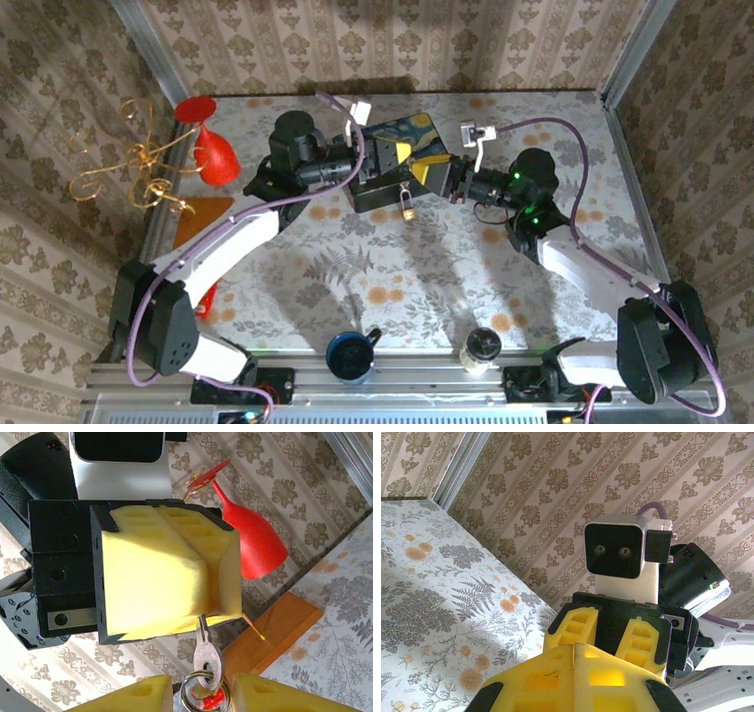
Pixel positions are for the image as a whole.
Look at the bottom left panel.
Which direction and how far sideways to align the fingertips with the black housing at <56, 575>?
left: 6.7 centimeters
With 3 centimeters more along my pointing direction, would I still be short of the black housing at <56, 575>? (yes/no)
yes
